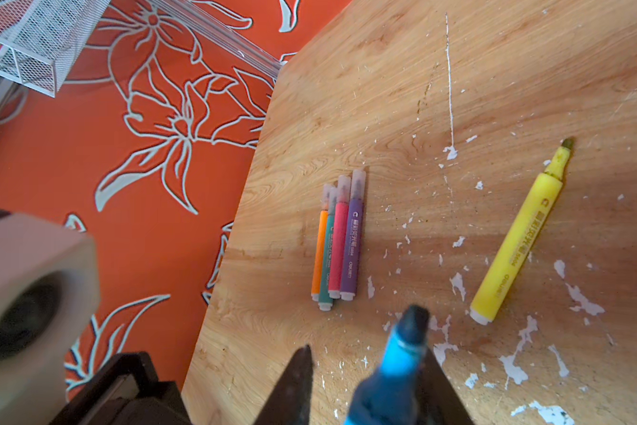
In the frame, which way do you look from the yellow pen located at 548,185 to find the blue pen located at 383,405: down or up?
Answer: down
Which way across the photo must the yellow pen located at 548,185 be dragged so that it reaches the purple pen located at 358,183? Answer right or left.
Answer: left
In terms of the image's left and right, which way does the orange pen located at 326,189 go to reach the yellow pen located at 548,185?
Answer: right
